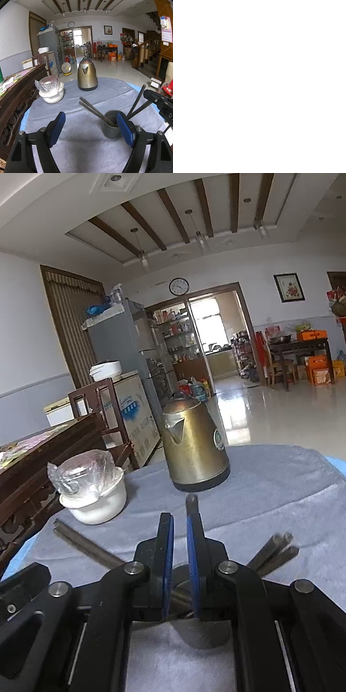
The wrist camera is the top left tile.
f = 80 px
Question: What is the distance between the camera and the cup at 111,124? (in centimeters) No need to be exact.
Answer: Roughly 24cm from the viewpoint.

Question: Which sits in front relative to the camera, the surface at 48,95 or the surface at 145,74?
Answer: The surface at 48,95 is nearer the lens.

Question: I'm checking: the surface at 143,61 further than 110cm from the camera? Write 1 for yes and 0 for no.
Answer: 1

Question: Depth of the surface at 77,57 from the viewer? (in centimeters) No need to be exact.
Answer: The surface at 77,57 sits about 481cm away.

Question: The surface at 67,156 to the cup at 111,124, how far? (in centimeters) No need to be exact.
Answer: 21cm or so.

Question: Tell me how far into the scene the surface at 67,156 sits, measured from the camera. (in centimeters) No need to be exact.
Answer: The surface at 67,156 sits about 21cm away.

